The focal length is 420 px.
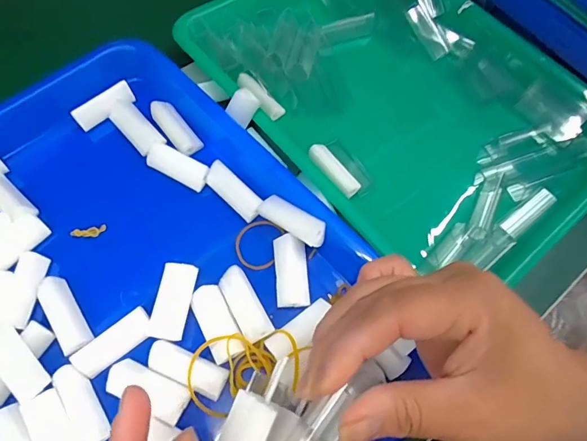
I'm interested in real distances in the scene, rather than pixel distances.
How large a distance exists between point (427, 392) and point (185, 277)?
157mm

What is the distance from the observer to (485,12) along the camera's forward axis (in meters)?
0.38

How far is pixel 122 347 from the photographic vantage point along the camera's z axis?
0.792ft

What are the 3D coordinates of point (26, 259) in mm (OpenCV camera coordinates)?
(-168, 24, 262)

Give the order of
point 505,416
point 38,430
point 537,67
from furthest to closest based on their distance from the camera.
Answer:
1. point 537,67
2. point 38,430
3. point 505,416

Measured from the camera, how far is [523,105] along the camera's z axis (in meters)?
0.36

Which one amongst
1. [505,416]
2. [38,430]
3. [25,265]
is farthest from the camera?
[25,265]

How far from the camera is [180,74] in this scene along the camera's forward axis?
0.31 meters

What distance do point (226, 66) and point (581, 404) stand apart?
312mm

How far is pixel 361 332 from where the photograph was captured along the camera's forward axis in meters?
0.15

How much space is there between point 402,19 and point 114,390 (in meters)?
0.38

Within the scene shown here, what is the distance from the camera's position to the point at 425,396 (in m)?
0.16

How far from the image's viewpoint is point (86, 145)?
317 mm

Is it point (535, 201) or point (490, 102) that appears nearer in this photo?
point (535, 201)

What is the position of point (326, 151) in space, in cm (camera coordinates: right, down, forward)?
(2.5, -5.2, 31.2)

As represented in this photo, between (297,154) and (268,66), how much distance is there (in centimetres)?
8.9

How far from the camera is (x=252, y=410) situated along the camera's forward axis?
168 mm

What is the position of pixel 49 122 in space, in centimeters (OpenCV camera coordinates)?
(-18.5, -7.5, 31.5)

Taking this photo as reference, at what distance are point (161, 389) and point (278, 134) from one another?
18.6 cm

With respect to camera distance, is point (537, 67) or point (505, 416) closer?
point (505, 416)

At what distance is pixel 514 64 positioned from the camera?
363 mm

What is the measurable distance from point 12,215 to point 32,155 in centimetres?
6.4

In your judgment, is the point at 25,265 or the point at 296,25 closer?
the point at 25,265
